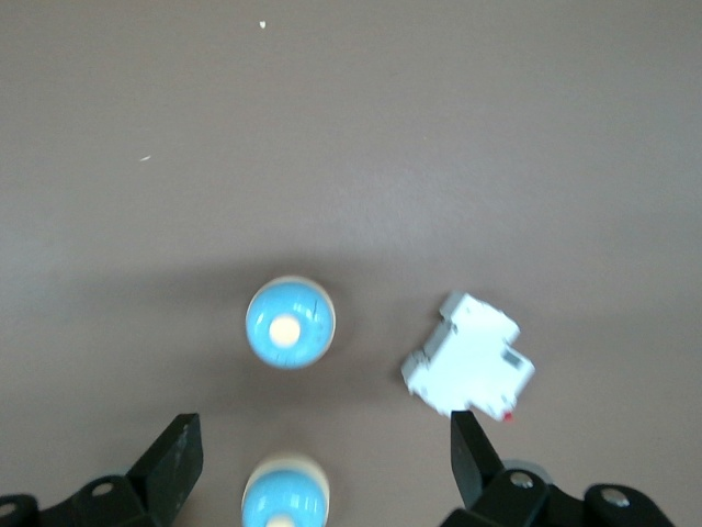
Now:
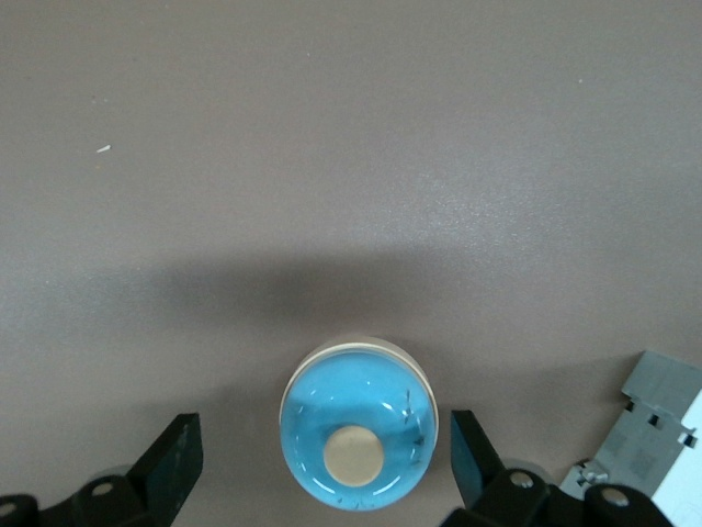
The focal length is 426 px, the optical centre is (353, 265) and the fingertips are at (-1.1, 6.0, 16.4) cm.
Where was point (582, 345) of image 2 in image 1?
[420, 285]
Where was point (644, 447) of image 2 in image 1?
[440, 337]
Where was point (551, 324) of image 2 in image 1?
[404, 274]
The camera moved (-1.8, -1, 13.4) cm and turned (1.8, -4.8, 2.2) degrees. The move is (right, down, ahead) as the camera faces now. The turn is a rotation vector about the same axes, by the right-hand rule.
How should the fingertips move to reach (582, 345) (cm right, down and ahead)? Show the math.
In image 1: (420, 285)
Lens distortion: small
Corrected for the turn = (420, 285) rotated by (-1.8, 4.8, -2.2) degrees = (458, 296)
Shift in x = 458 − 582 = -124 px
Pixels from centre = 458 − 353 = 105 px
Depth = (focal length × move right − pixels from centre × move ahead) / shift = (426 × (-1.8) − 105 × 13.4) / (-124) = (-766.8 − 1407) / (-124) = -2173.8 / (-124) = 17.5 cm
Right of the camera = (x − centre x) × depth / focal length = (582 − 353) × 17.5 / 426 = 9.4 cm
Down from the camera = (y − centre y) × depth / focal length = (345 − 265) × 17.5 / 426 = 3.3 cm
From the fingertips = (right, down, depth) − fingertips = (9.4, 3.3, 17.5) − (-1.1, 6.0, 16.4) = (10.5, -2.7, 1.1) cm
Between the fingers? no
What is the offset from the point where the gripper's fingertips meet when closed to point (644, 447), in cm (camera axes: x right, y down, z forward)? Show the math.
In image 1: (440, 337)
Lens distortion: small
Corrected for the turn = (440, 337) rotated by (-1.8, 4.8, -2.2) degrees = (482, 348)
Shift in x = 482 − 644 = -162 px
Pixels from centre = 482 − 353 = 129 px
Depth = (focal length × move right − pixels from centre × move ahead) / shift = (426 × (-1.8) − 129 × 13.4) / (-162) = (-766.8 − 1728.6) / (-162) = -2495.4 / (-162) = 15.4 cm
Right of the camera ≈ 10.7 cm
Down from the camera ≈ 6.7 cm
From the fingertips = (right, down, depth) − fingertips = (10.7, 6.7, 15.4) − (-1.1, 6.0, 16.4) = (11.8, 0.7, -1.0) cm
Between the fingers? no
